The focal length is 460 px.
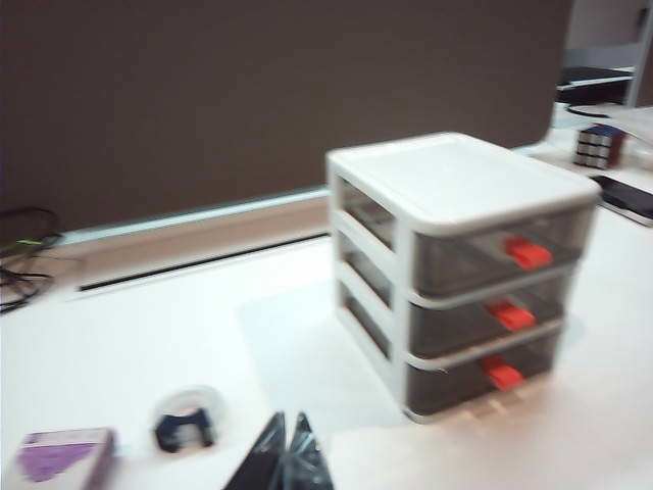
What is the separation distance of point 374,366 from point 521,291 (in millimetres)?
134

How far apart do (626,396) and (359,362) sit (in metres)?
0.199

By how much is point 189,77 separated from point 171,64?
0.023 m

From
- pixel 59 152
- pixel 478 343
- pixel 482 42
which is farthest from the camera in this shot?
pixel 482 42

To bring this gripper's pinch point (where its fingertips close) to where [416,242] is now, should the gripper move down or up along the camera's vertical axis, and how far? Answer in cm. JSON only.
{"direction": "up", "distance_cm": 4.0}

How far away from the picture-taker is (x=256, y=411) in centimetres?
34.3

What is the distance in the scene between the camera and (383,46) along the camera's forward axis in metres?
0.641

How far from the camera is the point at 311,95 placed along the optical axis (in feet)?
2.080

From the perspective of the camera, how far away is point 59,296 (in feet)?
1.635

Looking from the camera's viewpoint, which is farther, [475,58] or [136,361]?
[475,58]

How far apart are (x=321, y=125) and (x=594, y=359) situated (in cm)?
45.0

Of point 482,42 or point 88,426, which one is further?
point 482,42

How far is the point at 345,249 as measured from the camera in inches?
15.93

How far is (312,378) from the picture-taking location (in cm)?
37.2

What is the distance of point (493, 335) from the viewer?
12.48 inches

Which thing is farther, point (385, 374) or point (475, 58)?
point (475, 58)

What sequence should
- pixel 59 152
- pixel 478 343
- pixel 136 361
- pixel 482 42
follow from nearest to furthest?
pixel 478 343, pixel 136 361, pixel 59 152, pixel 482 42

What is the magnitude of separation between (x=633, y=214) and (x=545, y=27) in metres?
0.334

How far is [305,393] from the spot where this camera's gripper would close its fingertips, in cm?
27.3

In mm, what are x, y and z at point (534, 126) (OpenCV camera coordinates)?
(349, -211, 817)

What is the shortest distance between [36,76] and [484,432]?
55.8 centimetres

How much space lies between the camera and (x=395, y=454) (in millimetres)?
304

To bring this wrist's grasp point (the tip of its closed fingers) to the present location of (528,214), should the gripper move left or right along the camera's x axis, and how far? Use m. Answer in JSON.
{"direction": "right", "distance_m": 0.123}

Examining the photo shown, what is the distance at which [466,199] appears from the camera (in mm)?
282

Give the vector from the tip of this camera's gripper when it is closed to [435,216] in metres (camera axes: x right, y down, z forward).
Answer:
(0.066, -0.055, 0.169)

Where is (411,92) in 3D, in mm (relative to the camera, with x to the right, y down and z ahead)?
(114, -230, 692)

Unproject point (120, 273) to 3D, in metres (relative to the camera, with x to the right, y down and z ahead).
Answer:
(-0.248, 0.031, 0.538)
